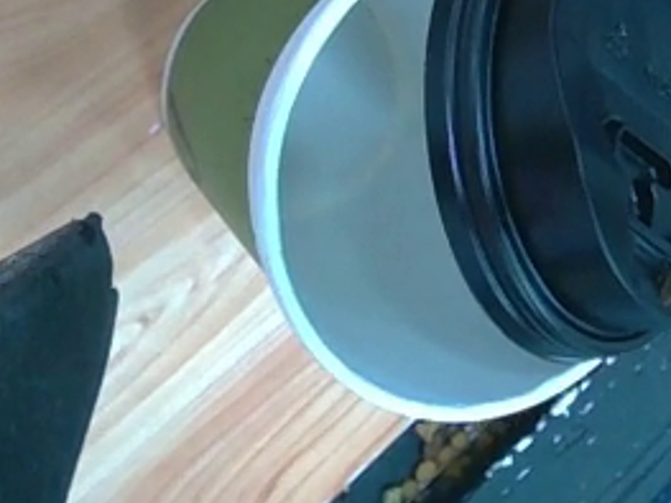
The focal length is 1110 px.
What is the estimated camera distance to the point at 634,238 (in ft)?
0.563

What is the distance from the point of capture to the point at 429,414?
0.636 feet

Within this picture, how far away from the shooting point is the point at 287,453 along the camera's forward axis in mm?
315

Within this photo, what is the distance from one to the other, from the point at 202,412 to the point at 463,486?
0.310 feet

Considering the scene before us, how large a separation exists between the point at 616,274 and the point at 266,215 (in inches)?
2.14

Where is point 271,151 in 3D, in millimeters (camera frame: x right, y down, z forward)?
(-9, -15, 168)

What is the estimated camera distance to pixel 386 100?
17.5 cm

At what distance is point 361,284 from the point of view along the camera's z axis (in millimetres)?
185

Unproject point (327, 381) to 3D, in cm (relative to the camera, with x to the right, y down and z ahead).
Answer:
(-0.1, 3.5, 31.5)

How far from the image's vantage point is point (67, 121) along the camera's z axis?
0.266m

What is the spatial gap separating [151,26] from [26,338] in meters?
0.160

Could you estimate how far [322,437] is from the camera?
0.319m

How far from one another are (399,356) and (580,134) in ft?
0.168

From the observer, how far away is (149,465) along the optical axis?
299mm

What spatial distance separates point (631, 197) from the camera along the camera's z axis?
0.565 feet

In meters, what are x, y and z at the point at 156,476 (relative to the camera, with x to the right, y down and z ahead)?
(-0.046, 0.057, 0.301)
